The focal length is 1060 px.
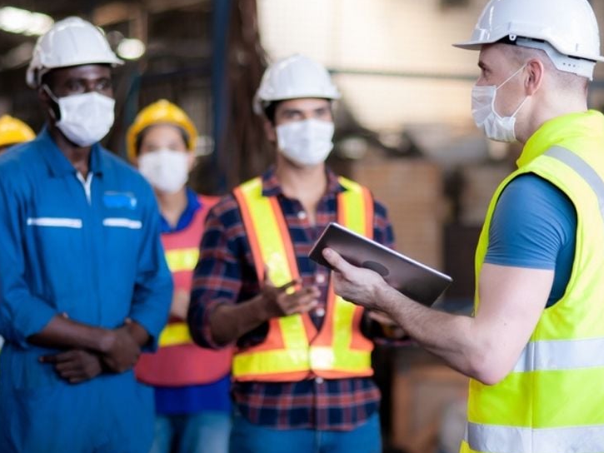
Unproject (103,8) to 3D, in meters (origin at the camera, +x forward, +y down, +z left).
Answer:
(15.70, -3.23, 2.94)

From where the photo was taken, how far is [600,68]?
32.7 ft

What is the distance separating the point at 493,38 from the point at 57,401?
1.84 m

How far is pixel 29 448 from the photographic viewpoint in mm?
3439

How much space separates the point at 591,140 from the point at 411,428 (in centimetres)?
476

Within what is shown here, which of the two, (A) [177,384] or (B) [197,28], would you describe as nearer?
(A) [177,384]

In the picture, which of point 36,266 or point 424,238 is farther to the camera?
point 424,238

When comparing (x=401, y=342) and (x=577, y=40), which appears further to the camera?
(x=401, y=342)

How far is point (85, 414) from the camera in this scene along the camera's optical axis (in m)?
3.53

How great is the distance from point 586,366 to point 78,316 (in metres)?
1.79

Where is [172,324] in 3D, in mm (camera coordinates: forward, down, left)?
(4755, 439, 579)

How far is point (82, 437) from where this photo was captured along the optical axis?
11.5ft

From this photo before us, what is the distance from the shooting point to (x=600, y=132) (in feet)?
8.75

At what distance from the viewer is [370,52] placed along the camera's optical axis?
28.3ft

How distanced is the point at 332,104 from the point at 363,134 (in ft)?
17.6

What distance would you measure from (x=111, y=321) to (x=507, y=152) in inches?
277

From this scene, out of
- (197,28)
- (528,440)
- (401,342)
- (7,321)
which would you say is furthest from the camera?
(197,28)

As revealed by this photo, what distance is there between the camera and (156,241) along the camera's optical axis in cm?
393

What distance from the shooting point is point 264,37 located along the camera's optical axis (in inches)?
279

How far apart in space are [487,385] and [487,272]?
0.30 meters

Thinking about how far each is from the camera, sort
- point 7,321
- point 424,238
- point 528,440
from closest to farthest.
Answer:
point 528,440
point 7,321
point 424,238

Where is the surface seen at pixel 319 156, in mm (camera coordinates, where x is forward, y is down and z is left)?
(3990, -260, -65)

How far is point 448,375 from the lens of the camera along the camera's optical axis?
7.11 metres
